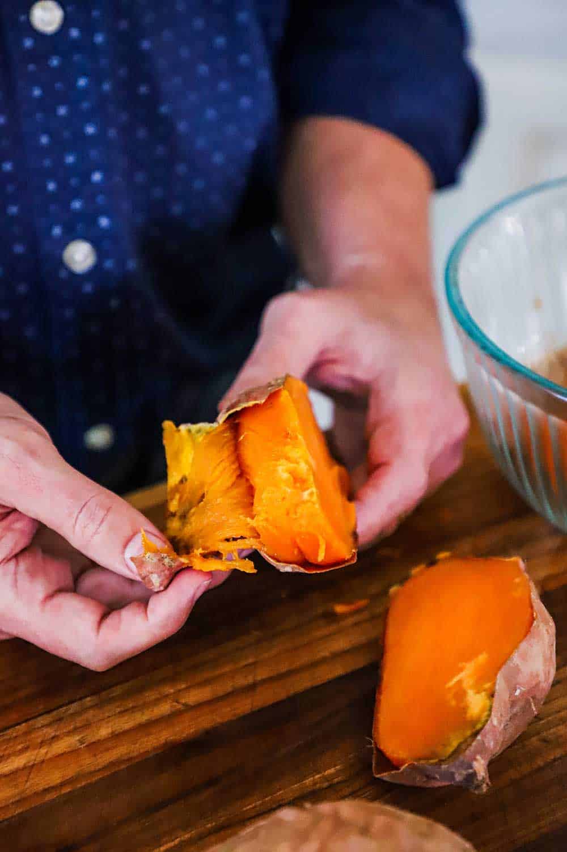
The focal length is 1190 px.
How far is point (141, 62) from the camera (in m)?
0.62
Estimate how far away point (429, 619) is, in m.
0.49
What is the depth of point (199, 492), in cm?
50.0
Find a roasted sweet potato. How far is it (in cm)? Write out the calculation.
Position in the image: (460, 670)
Endpoints: (418, 785), (501, 560)
Apparent size = √((501 - 418)² + (785 - 560)²) = 240 px
Actual size ≈ 9.5 cm
Distance from the camera = focal length × actual size / apparent size = 1190 × 9.5 / 240 = 47.1 cm
